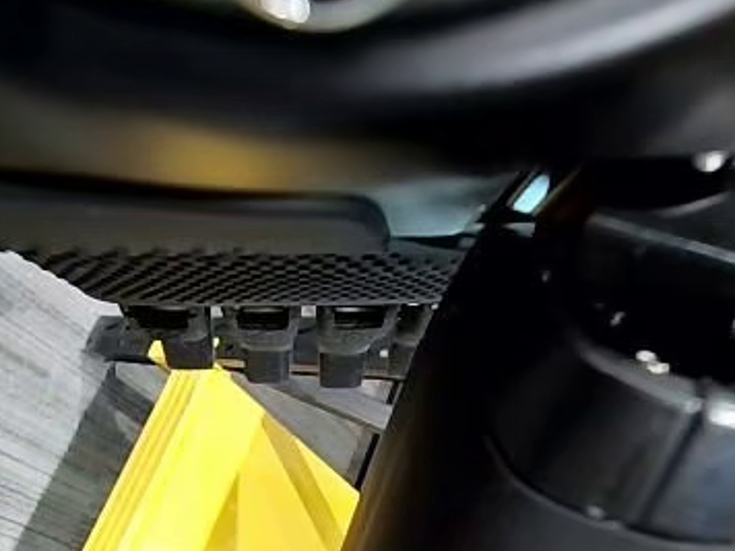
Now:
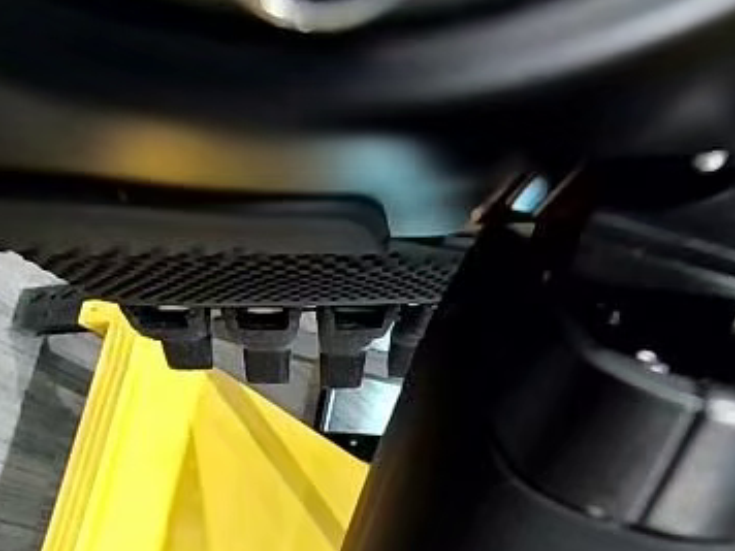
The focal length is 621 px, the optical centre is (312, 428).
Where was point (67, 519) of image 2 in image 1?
[105, 536]
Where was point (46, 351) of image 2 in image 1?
[111, 377]
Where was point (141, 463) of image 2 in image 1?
[182, 500]
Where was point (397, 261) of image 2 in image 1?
on the gripper
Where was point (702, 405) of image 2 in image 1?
on the gripper
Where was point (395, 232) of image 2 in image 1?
on the gripper
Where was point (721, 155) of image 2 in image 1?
on the gripper
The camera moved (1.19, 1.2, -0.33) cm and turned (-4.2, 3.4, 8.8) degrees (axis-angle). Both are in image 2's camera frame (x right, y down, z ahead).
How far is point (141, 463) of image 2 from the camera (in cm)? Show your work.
In image 1: (182, 500)
Lens distortion: small
With the camera's turn undone = (182, 500) rotated by (4.2, -3.4, -8.8) degrees = (153, 477)
Parallax in y = 477 − 463 = 14 px
Pixels from centre = 477 − 428 = 49 px
Depth = (focal length × move down − pixels from centre × move ahead) / parallax = (621 × 1.2 − 49 × (-0.33)) / 14 = (745.2 − (-16.17)) / 14 = 761.37 / 14 = 54.4 cm
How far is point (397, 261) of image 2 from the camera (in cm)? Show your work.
In image 1: it moves with the camera, so can't triangulate
Depth by eye ≈ 8.5 cm
